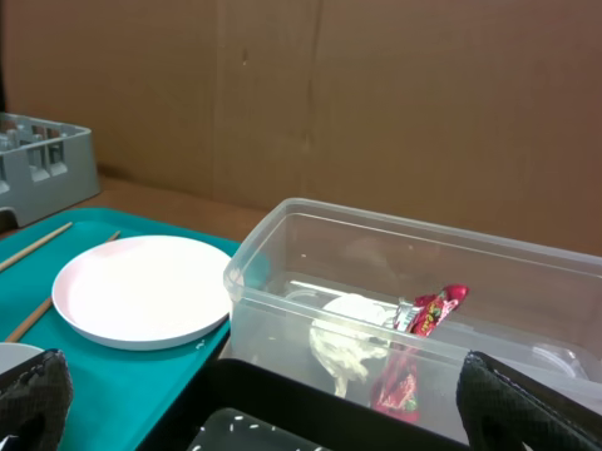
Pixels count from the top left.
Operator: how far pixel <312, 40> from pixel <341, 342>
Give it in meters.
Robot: 0.422 m.
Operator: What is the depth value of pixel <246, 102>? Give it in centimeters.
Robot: 59.6 cm.
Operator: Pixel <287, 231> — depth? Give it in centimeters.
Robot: 41.7 cm.
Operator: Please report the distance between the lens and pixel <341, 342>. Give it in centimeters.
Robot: 26.7 cm.
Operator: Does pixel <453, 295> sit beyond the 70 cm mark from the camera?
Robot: No.
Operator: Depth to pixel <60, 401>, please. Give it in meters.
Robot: 0.087 m.
